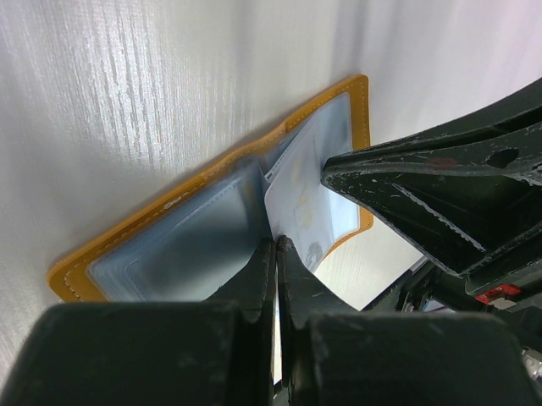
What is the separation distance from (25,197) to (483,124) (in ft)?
0.509

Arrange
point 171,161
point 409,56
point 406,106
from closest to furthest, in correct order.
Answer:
point 171,161
point 409,56
point 406,106

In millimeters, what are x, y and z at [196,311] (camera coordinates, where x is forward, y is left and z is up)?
(34, 8, -11)

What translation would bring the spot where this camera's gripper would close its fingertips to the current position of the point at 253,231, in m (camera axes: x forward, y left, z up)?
(-0.005, 0.010, 0.007)

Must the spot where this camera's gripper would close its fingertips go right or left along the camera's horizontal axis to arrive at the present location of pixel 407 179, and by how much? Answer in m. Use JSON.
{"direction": "right", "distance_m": 0.057}

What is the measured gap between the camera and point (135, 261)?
0.111 m

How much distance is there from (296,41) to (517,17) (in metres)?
0.291

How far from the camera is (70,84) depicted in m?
0.083

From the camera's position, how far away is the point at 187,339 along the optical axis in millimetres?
32

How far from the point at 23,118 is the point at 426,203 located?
0.477 ft

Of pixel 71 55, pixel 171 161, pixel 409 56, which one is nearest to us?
pixel 71 55

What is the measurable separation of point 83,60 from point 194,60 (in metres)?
0.032

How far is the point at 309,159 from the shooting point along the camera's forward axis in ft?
0.508

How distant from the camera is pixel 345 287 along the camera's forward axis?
0.269 metres

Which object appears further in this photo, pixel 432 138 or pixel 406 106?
pixel 406 106

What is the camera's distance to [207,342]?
3.2cm

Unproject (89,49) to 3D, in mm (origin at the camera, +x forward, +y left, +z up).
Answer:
(82, 47, 39)

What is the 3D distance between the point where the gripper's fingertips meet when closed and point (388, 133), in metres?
0.115

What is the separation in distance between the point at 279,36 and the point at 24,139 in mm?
88

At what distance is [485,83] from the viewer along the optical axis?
31.3 centimetres

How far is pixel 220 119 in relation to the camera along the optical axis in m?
0.119

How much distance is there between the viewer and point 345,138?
0.175m

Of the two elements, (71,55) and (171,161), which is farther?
(171,161)

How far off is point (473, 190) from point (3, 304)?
167mm

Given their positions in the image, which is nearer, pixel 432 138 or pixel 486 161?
pixel 486 161

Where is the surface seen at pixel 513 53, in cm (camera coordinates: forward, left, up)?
(33.7, -24.6, 15.5)

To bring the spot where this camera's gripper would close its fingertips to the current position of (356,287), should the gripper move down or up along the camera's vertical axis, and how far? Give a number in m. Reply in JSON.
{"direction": "down", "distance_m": 0.054}
